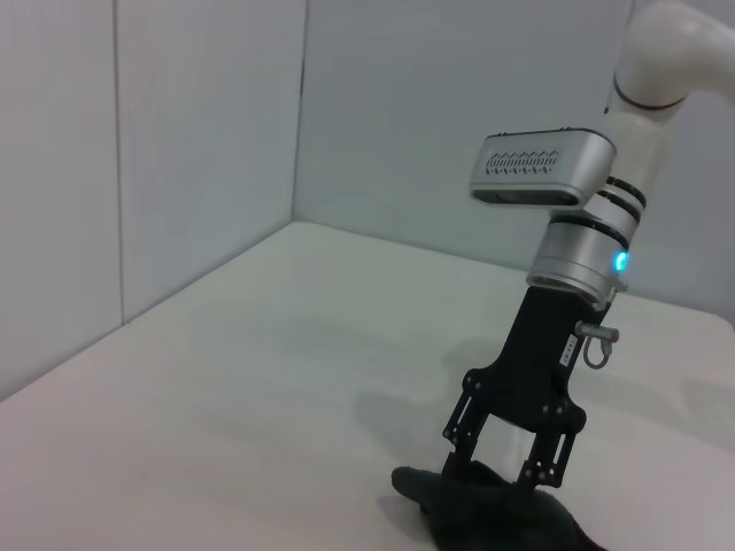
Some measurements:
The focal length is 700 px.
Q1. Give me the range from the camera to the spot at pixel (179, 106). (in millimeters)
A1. 688 millimeters

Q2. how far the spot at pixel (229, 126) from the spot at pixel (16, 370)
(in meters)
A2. 0.354 meters

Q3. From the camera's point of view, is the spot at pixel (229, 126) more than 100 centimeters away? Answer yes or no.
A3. no

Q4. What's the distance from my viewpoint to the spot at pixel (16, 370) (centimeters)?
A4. 56.8 centimeters

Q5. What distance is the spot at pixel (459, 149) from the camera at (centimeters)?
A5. 91.5 centimeters

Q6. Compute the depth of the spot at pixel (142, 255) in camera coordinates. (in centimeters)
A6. 69.0 centimeters

